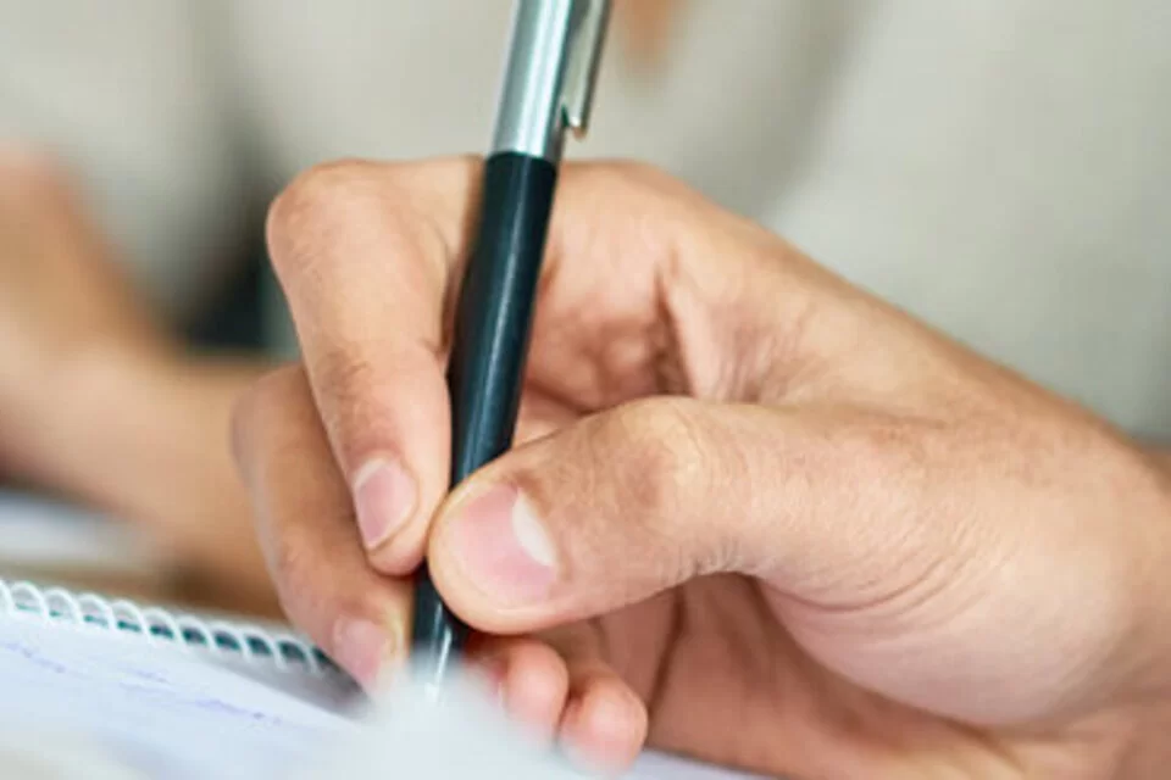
What would you say the width of the black pen barrel is? Reply in plain English. About 0.009 m across.
How far is the black pen barrel from me, looking through this camera? Reply in plain English. Somewhere near 0.233 m.
